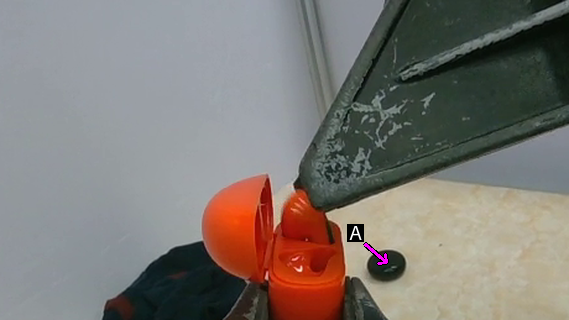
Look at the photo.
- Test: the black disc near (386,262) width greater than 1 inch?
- Yep
